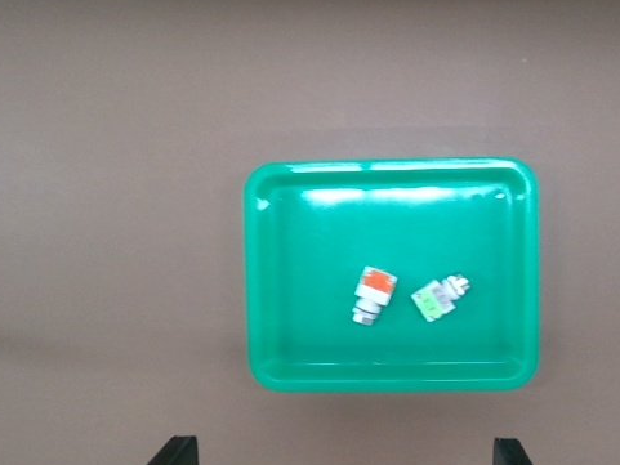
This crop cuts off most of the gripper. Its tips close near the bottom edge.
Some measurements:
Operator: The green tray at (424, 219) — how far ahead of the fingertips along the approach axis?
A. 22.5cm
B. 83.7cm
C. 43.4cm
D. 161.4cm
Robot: C.
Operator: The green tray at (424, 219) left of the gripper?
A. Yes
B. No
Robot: B.
